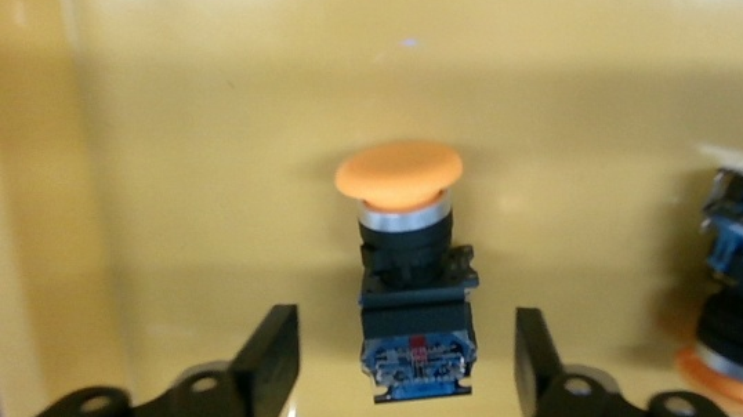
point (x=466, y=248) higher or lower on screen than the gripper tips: higher
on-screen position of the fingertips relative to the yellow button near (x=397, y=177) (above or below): below
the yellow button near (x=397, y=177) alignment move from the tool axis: left: 0.3 cm, up: 4.8 cm
